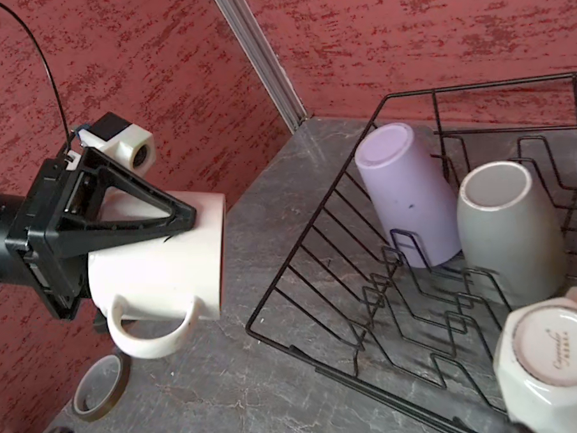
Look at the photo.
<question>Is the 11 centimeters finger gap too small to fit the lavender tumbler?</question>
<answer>No</answer>
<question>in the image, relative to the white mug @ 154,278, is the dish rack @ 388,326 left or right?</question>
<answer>right</answer>
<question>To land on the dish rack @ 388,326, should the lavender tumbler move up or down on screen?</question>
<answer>down</answer>
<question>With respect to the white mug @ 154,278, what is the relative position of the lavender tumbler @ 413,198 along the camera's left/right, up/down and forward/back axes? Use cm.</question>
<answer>20.3 to the right, 4.8 up, 14.7 forward</answer>
